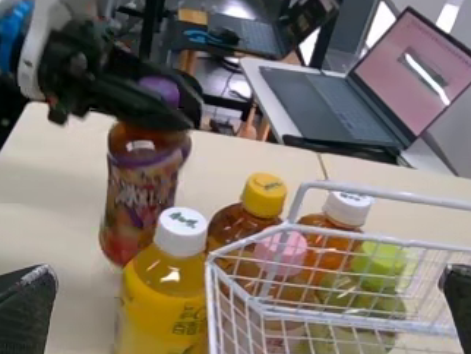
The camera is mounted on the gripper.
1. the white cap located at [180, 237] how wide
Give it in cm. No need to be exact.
3 cm
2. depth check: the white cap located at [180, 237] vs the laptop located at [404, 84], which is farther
the laptop
